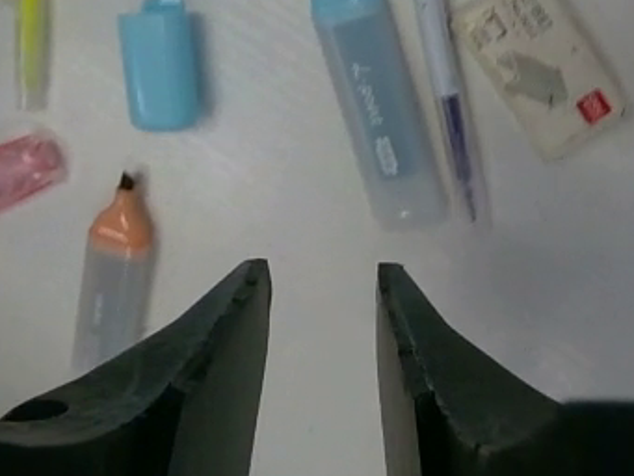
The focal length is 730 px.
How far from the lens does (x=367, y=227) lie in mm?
263

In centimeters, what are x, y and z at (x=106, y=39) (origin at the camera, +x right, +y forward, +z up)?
(-7.4, 25.6, 7.0)

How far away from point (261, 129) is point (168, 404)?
186 mm

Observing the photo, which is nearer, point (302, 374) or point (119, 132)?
point (119, 132)

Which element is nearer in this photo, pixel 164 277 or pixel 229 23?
pixel 229 23

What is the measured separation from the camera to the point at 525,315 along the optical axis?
264mm

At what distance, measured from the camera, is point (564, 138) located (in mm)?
223

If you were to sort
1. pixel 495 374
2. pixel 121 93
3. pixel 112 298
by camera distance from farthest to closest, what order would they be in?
pixel 112 298, pixel 121 93, pixel 495 374

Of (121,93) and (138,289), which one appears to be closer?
(121,93)

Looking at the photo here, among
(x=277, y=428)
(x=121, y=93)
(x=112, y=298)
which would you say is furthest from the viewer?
(x=277, y=428)

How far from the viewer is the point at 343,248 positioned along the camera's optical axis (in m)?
0.27

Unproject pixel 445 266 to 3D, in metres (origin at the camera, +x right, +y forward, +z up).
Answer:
(0.046, 0.263, -0.010)

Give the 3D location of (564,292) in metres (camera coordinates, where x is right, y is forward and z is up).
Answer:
(0.088, 0.257, -0.019)

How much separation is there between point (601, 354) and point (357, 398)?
9.4 centimetres

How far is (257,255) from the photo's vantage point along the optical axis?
27.7cm

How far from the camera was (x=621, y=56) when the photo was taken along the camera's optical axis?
0.22m

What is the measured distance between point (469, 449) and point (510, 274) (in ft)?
0.74

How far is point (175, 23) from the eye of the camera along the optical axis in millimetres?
235

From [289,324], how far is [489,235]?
0.09 m

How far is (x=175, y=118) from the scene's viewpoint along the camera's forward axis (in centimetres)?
24.5

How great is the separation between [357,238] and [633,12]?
0.390 ft

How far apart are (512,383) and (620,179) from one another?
6.84 inches

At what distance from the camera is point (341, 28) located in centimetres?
22.6
